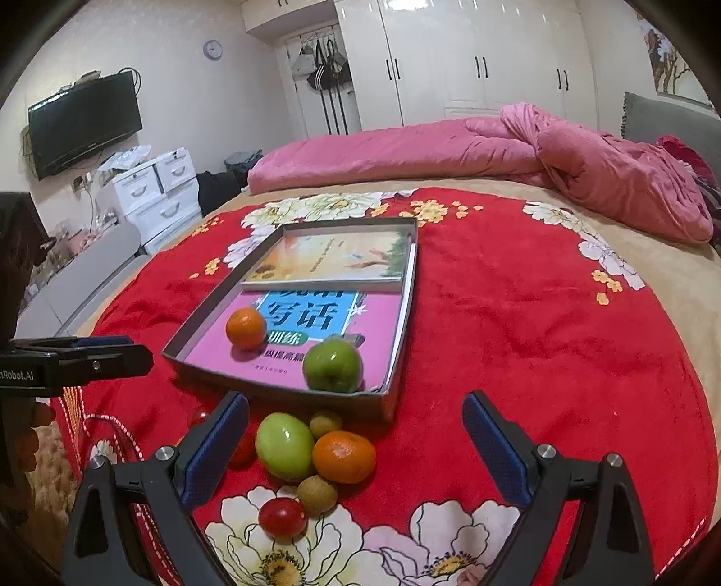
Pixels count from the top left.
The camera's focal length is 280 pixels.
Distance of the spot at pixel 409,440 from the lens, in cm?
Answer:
Maybe 16.7 centimetres.
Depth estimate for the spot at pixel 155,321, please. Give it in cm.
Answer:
It's about 34.8 centimetres away.
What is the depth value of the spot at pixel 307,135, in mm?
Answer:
About 2921 millimetres from the camera.
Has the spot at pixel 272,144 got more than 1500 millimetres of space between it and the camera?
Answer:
yep
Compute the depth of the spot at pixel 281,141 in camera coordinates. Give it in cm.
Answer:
Approximately 266.4 centimetres.
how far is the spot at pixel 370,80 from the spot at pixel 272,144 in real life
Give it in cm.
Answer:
127.2 centimetres
